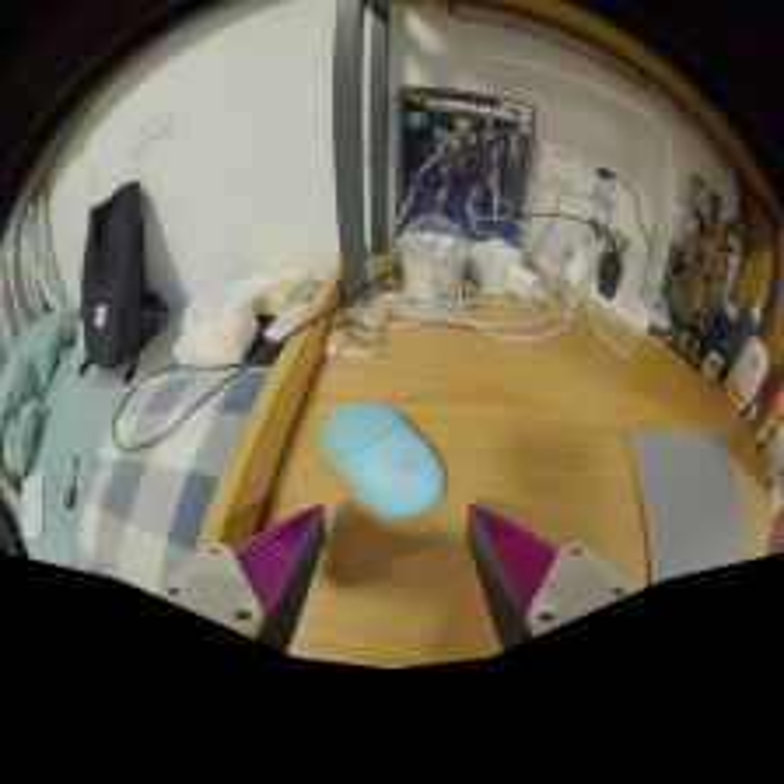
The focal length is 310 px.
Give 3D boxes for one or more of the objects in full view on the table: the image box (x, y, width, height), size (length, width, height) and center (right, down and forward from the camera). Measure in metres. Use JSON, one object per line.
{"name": "light blue computer mouse", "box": [318, 402, 126, 116], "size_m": [0.103, 0.059, 0.033], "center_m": [-0.011, 0.050, 0.227]}

